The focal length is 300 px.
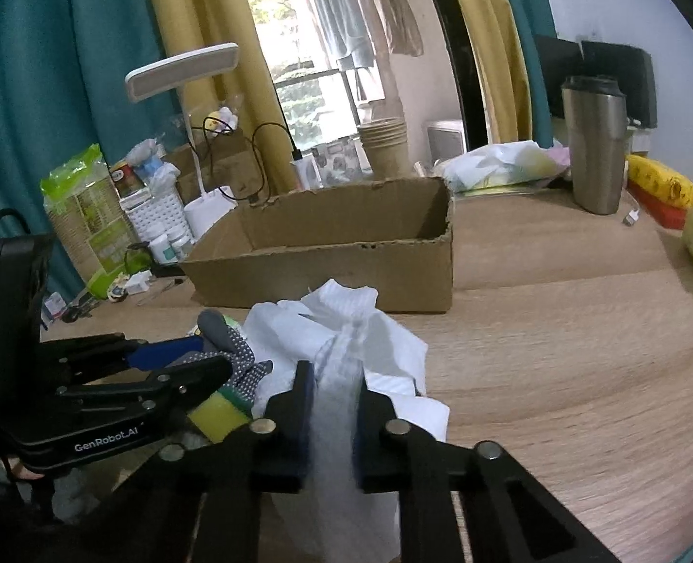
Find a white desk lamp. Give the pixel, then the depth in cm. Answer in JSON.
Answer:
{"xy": [182, 73], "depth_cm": 26.2}

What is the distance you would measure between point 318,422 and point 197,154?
0.475 meters

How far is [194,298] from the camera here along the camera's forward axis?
0.343m

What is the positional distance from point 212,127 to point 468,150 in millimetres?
1103

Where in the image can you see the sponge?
(218,415)

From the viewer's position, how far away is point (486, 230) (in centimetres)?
30.1

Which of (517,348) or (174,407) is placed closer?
(174,407)

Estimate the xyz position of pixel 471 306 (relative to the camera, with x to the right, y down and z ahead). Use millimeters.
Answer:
(99, 19, 222)

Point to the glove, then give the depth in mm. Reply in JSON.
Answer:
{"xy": [240, 361], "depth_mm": 187}

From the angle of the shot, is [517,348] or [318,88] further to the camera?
[318,88]

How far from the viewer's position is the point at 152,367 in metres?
0.167

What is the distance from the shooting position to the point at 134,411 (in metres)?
0.097

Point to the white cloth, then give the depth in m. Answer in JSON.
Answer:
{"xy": [332, 313], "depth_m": 0.213}

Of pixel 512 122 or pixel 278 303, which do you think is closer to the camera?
pixel 278 303

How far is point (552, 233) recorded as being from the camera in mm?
267

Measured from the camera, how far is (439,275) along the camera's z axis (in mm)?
200

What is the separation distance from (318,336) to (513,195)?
0.327m

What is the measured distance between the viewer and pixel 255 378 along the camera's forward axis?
18.0 centimetres

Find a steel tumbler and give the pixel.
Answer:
(594, 148)

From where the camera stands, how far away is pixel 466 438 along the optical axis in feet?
0.464

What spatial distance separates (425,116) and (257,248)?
8.112ft

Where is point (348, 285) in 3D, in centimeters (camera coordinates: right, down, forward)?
(0.1, 0.3, 22.7)

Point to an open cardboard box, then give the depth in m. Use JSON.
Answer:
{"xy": [332, 259], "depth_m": 0.213}
